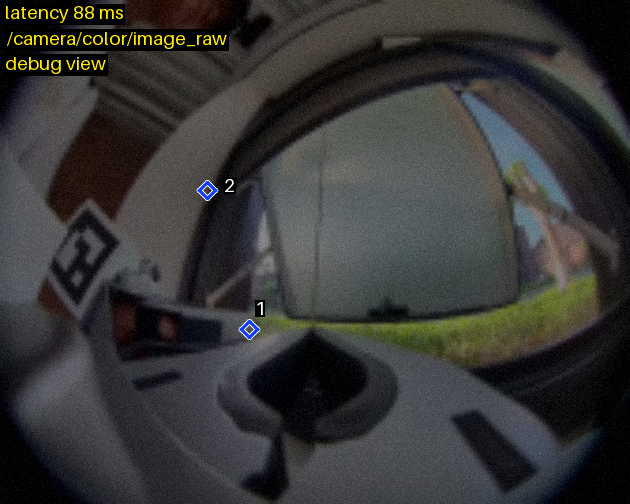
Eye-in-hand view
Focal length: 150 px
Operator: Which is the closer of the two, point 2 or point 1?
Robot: Point 1.
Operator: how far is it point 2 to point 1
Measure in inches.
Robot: 22.1 in.
